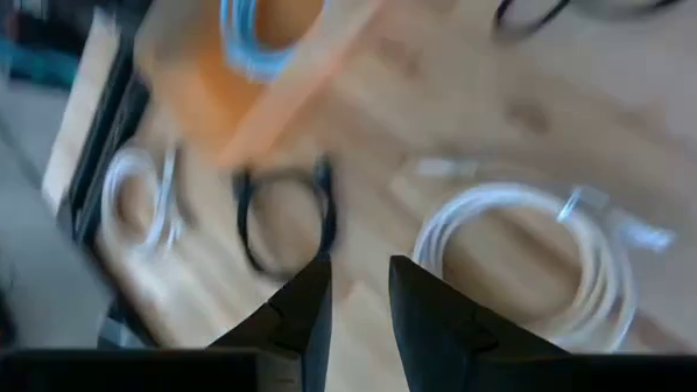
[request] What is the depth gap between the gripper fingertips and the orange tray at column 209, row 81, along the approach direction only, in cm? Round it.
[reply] Approx. 38 centimetres.
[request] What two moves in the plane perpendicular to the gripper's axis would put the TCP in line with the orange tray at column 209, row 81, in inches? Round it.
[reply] The gripper should go 6 inches left and 2 inches up.
